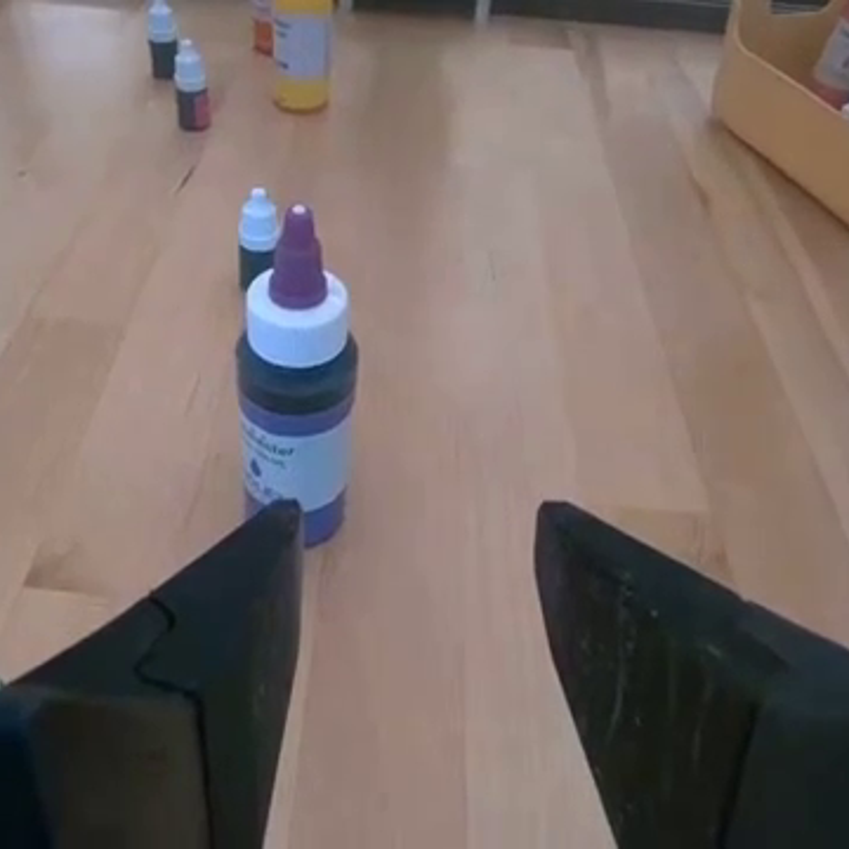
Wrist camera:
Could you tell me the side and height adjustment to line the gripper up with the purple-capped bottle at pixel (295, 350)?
Left: 2.5 centimetres / up: 0.3 centimetres.
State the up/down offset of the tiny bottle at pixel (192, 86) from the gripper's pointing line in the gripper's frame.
Up: 8.0 centimetres.
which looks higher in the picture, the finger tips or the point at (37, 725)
The finger tips.
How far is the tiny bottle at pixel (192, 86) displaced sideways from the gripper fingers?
Left: 10.0 centimetres.
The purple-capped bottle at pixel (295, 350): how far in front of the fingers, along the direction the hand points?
~9.6 centimetres.
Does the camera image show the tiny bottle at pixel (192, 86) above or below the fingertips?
Above.
